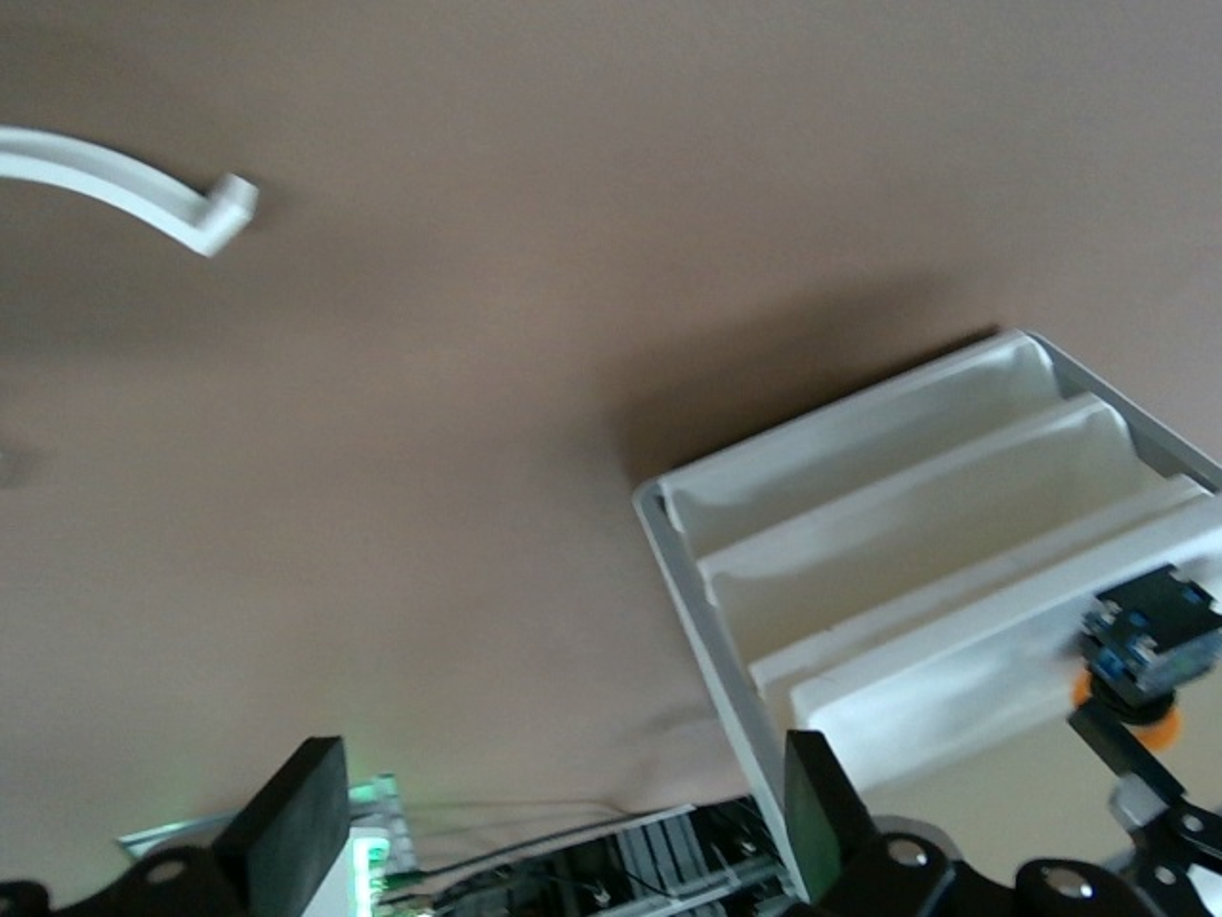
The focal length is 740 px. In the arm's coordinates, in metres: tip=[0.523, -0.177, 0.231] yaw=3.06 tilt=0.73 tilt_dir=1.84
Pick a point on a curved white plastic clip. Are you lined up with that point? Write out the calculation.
Curved white plastic clip: at (41, 157)
Going straight down, the gripper lands at: (429, 258)
Gap right in the image ≈ -0.118 m
Gap up in the image ≈ 0.068 m
Image right, in the arm's axes = (cos(yaw), sin(yaw)) = (cos(3.06), sin(3.06)) = (-0.997, 0.082)
Image up, in the arm's axes = (-sin(yaw), cos(yaw)) = (-0.082, -0.997)
Move = gap right · image right + gap up · image up = -0.118 · (-0.997, 0.082) + 0.068 · (-0.082, -0.997) = (0.112, -0.077) m
New position = tip + move = (0.523, -0.177) + (0.112, -0.077) = (0.635, -0.254) m
Length of the move = √(0.112² + (-0.077)²) = 0.136 m
Lined up (within 0.02 m)? 0.136 ≥ 0.02, so no
